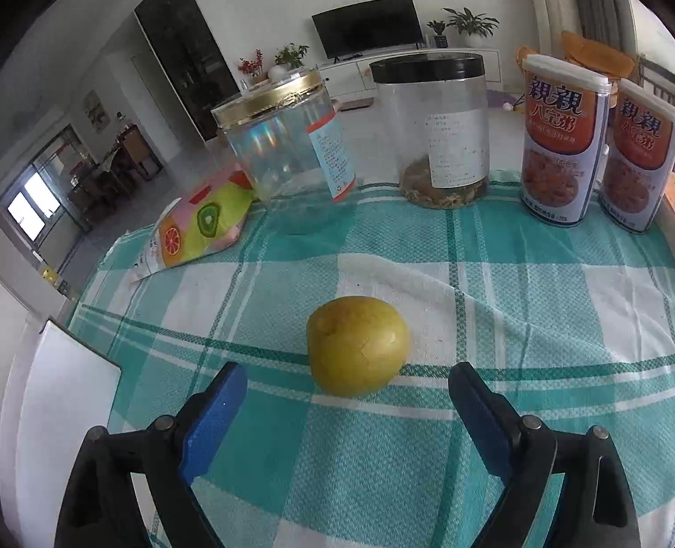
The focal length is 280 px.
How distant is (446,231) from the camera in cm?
18.5

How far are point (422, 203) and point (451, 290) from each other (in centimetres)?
8.5

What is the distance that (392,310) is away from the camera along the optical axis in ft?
0.39

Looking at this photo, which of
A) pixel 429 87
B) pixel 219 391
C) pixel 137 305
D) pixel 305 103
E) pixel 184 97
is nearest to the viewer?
pixel 219 391

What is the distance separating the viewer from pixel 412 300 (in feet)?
0.52

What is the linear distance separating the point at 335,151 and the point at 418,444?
0.647ft

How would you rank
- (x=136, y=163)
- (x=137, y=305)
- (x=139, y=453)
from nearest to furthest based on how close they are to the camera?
(x=139, y=453) → (x=137, y=305) → (x=136, y=163)

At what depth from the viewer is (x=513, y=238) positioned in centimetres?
16.3

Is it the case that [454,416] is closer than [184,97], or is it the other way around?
[454,416]

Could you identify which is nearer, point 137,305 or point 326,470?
point 326,470

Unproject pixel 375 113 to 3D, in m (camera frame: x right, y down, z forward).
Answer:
(0.264, -1.189, 1.764)

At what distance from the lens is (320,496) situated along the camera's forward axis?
0.10 meters

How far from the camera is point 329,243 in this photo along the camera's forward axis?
0.696 feet

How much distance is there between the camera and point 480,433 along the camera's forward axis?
0.07 metres

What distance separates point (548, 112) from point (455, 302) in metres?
0.14

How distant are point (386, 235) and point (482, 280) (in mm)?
78

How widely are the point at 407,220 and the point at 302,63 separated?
8.732 feet

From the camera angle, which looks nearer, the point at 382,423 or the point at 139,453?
the point at 139,453

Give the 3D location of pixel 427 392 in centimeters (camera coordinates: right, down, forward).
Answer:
(4.5, 5.9, 12.2)

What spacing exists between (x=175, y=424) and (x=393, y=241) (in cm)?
17.2

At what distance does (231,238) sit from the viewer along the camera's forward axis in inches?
9.19

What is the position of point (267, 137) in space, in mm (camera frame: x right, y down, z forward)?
(-49, -97, 172)

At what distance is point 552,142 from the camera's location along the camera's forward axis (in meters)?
0.12
